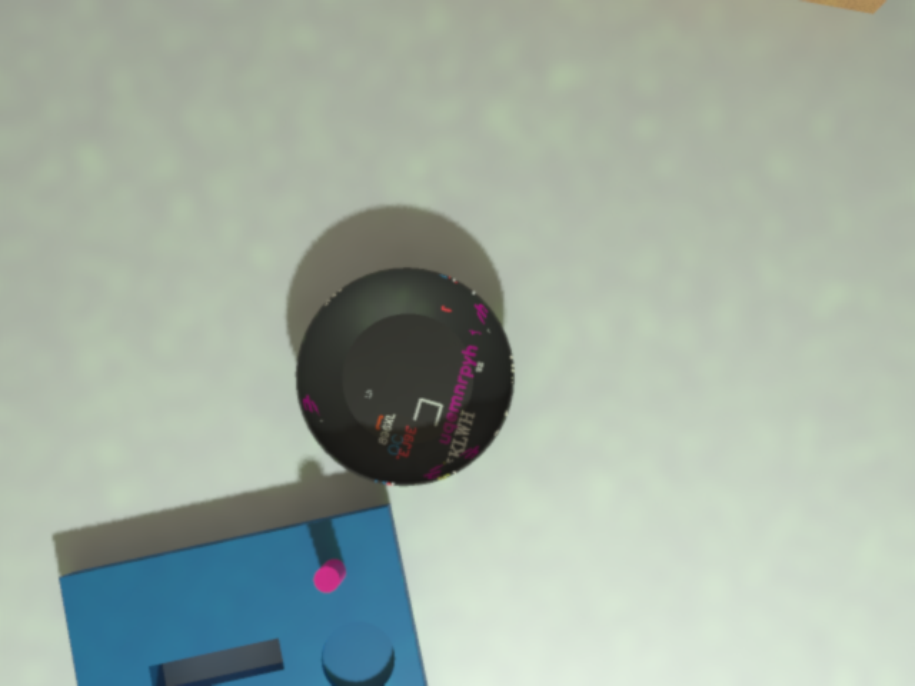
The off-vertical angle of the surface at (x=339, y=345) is 47 deg.
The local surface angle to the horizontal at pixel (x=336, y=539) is 0 deg.
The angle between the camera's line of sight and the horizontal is 85 deg.
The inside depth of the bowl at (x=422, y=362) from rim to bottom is 2.2 centimeters.
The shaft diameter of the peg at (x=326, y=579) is 1.1 centimeters.
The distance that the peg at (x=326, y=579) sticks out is 2.4 centimeters.
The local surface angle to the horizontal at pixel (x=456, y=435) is 43 deg.
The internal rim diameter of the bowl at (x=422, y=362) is 9.7 centimeters.
